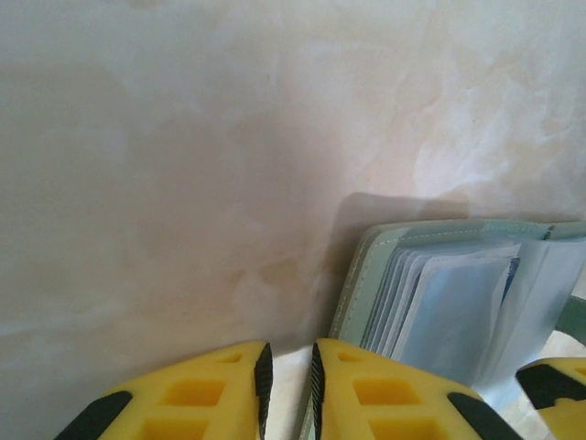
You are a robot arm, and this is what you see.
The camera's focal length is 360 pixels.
Which is further into the scene, pixel x=430, y=271 or pixel x=343, y=423? Answer in a sentence. -> That would be pixel x=430, y=271.
Estimate the true distance between pixel x=191, y=113 and pixel x=244, y=82. Tell me briefly. -> Looks like 1.1 centimetres.
How far away does pixel x=244, y=82 sit from the point where this was shot? Tell me briefly. -> 6.5 centimetres from the camera.
Pixel x=462, y=389 is how far from the camera? Tell me briefly. -> Roughly 6.5 centimetres.
How far from the camera would you say pixel x=167, y=205 is? Answer in a sentence. -> It's 6.6 centimetres away.
Estimate the distance between the camera and pixel x=254, y=42. Answer in a sentence. -> The depth is 6.4 centimetres.
Now find how far pixel x=343, y=423 is from pixel x=167, y=205. Tell me briefly. -> Roughly 4.7 centimetres.
